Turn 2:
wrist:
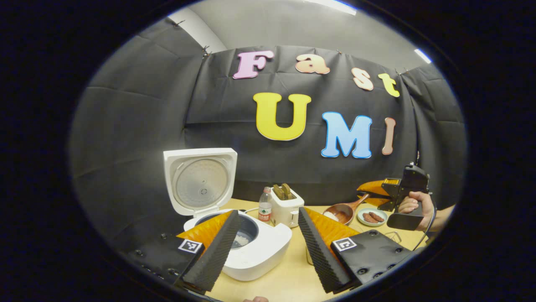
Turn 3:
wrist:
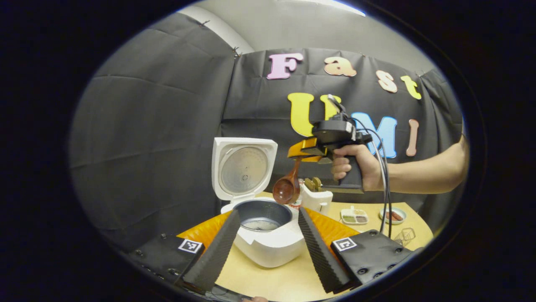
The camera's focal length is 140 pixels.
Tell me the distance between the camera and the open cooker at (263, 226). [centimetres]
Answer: The open cooker at (263, 226) sits about 48.1 cm away.
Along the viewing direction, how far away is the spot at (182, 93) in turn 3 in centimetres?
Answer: Maybe 59.1 cm.
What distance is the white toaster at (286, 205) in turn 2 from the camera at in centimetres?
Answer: 55.5 cm.
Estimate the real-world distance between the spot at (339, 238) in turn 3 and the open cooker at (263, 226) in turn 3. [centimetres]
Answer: About 49.6 cm, straight-line.
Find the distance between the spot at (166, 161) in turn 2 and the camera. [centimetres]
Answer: Roughly 26.1 cm.
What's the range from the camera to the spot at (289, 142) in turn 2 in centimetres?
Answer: Depth: 79.2 cm.
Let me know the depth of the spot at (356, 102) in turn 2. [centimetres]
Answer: Its depth is about 72.0 cm.
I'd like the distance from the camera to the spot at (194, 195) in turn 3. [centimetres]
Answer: 73.6 cm from the camera.
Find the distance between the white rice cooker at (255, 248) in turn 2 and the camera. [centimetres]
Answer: Looks like 26.2 cm.
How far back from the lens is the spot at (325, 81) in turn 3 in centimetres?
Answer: Looks like 75.7 cm.
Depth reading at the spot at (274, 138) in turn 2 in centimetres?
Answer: I'd estimate 79.8 cm.
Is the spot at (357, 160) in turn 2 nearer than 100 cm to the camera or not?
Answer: Yes
